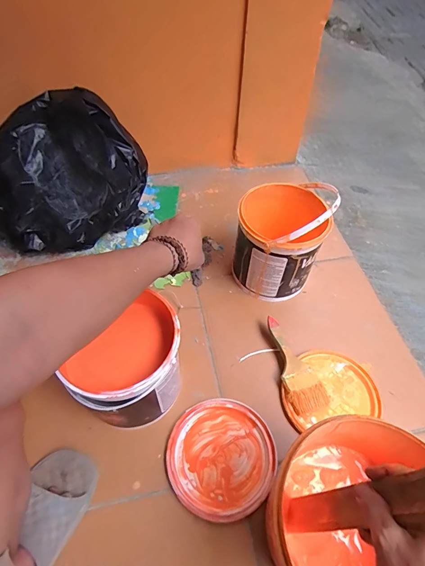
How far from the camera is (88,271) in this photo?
30.0 centimetres

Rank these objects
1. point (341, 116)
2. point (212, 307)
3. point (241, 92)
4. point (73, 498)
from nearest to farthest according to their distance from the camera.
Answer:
1. point (73, 498)
2. point (212, 307)
3. point (241, 92)
4. point (341, 116)

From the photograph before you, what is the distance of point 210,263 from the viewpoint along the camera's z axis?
0.82 metres

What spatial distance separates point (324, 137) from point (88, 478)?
1254 mm

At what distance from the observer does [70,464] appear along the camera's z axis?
543 mm

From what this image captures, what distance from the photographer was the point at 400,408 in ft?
2.04

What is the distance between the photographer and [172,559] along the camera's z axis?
1.628 feet

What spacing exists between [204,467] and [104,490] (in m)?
0.16

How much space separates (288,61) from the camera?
0.88 metres

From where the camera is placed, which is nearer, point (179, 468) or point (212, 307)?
point (179, 468)

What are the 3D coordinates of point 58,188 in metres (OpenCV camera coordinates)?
(-0.332, -0.204, 0.737)

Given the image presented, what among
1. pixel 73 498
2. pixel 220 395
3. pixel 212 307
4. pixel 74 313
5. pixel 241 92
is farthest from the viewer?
pixel 241 92

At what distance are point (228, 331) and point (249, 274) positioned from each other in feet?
0.41

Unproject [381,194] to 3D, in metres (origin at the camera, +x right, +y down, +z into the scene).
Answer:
(0.560, -0.295, 1.134)

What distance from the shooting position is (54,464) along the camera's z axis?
21.41 inches

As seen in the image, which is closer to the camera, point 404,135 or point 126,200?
point 126,200

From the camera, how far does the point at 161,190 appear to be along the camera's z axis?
978mm

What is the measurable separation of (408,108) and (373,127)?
0.51m

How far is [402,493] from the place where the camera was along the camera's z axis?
272mm

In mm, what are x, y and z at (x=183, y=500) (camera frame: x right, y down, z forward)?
(-44, 337, 529)

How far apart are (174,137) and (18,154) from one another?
39.6 cm

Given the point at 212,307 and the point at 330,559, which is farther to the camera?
the point at 212,307

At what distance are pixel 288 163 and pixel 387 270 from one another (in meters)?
0.45
